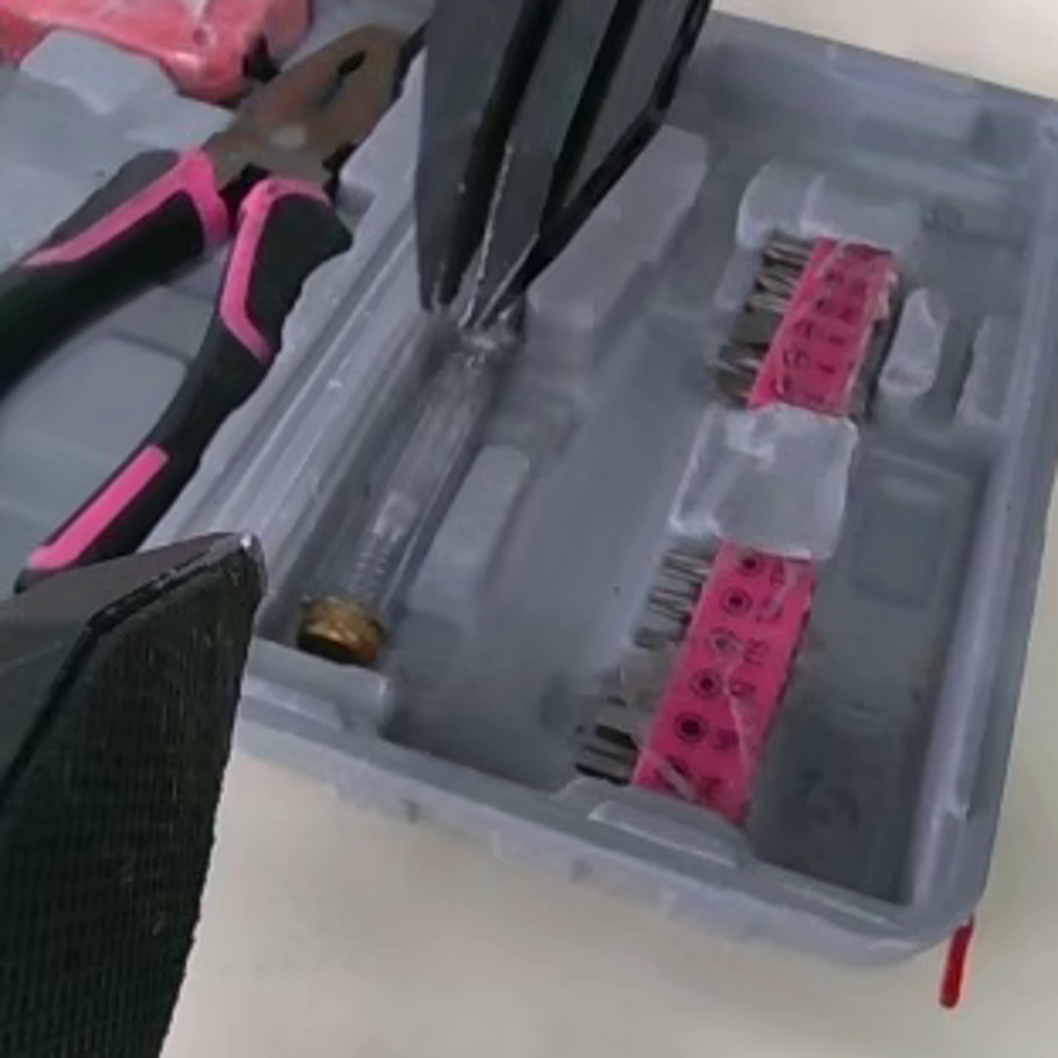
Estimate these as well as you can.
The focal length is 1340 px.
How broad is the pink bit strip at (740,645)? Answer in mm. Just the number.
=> 17
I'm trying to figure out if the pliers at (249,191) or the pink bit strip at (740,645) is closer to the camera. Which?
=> pink bit strip
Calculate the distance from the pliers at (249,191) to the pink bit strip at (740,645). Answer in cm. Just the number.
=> 13.4
